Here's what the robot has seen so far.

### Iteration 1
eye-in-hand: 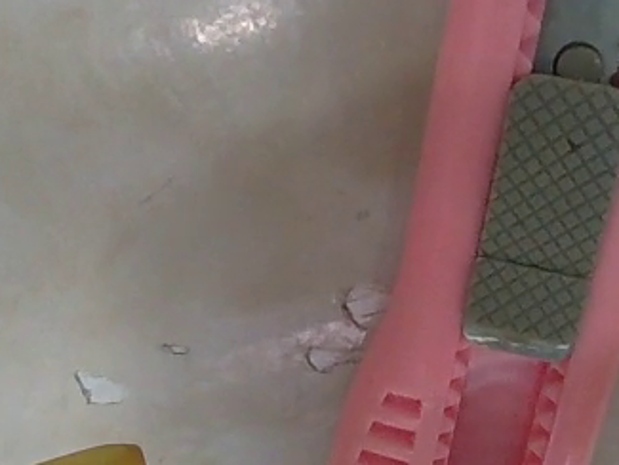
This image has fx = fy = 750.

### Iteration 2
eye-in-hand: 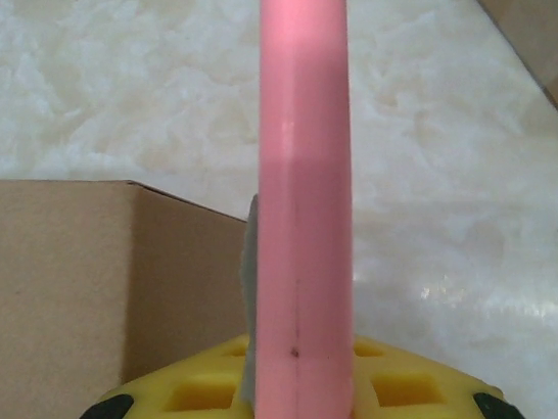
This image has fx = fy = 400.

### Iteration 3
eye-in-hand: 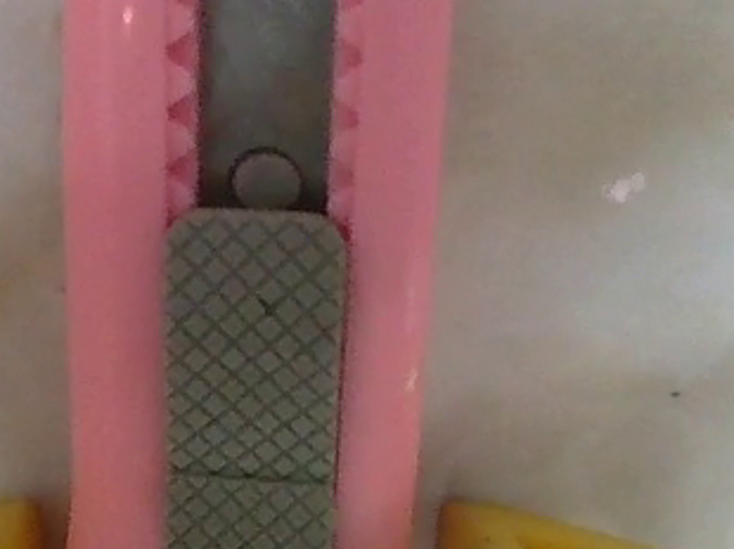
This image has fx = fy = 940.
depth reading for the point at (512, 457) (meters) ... 0.092
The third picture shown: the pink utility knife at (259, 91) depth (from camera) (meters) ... 0.075
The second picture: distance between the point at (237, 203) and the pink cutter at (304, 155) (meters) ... 0.198
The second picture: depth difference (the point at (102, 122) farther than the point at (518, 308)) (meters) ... 0.082
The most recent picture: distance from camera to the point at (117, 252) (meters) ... 0.070
